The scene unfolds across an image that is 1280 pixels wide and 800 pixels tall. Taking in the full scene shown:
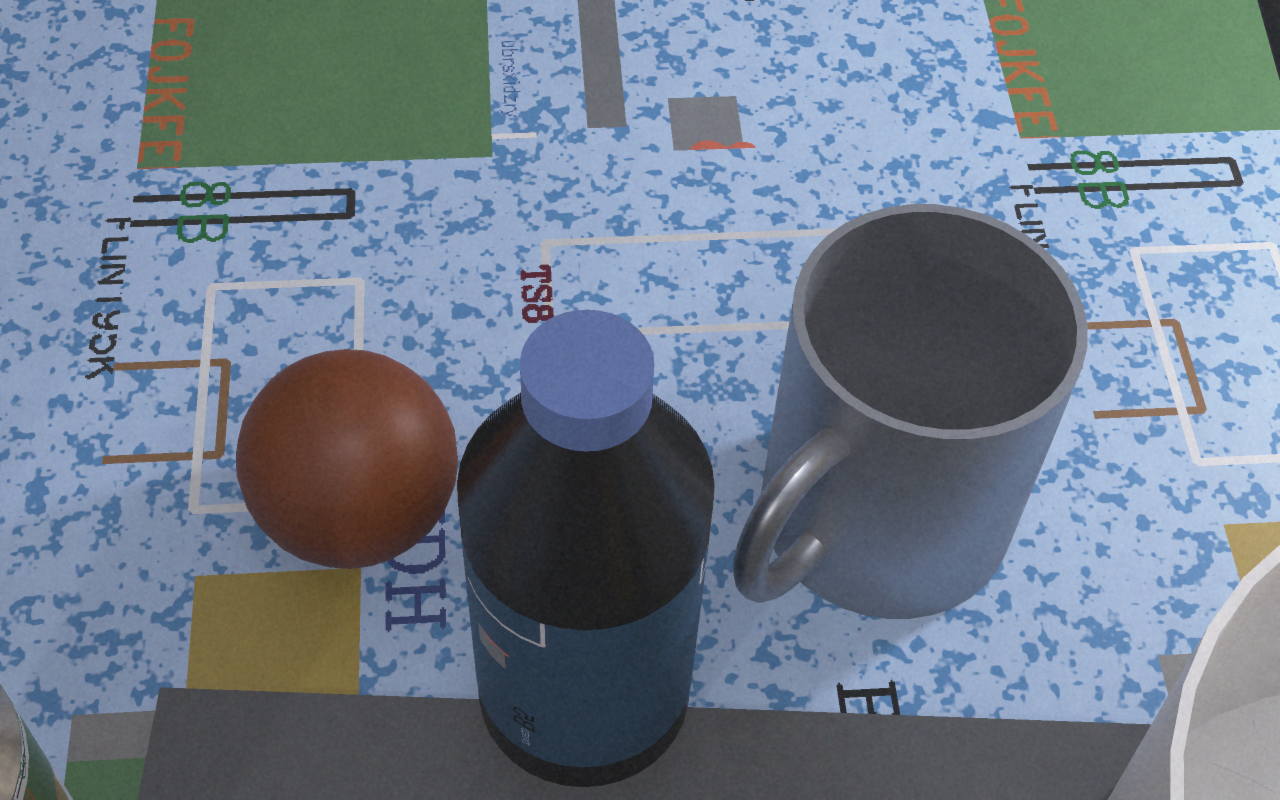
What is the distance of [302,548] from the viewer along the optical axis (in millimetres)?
514

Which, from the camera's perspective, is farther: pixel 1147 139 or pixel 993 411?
pixel 1147 139

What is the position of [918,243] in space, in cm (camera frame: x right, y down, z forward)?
(8.2, -4.6, 51.6)

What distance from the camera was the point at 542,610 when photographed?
421 millimetres

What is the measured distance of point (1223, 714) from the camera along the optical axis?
52.3 cm

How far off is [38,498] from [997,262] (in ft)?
1.016

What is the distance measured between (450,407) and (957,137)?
0.224 m

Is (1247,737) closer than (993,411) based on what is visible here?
Yes

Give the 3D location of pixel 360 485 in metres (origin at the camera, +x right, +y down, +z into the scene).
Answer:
(-0.080, 0.025, 0.500)

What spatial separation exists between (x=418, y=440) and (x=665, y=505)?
12.2 cm

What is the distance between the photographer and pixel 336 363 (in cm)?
51.5

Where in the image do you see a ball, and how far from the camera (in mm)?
[346, 458], 499 mm

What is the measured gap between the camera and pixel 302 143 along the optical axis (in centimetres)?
64.9

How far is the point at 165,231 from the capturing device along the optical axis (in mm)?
623

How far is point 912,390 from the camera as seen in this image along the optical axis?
576 mm

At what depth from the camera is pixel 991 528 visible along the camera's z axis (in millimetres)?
510

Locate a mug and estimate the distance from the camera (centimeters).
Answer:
(920, 358), 56.2 centimeters

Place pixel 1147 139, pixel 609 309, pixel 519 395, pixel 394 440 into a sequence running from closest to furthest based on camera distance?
1. pixel 519 395
2. pixel 394 440
3. pixel 609 309
4. pixel 1147 139

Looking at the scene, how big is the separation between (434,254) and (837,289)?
167 millimetres
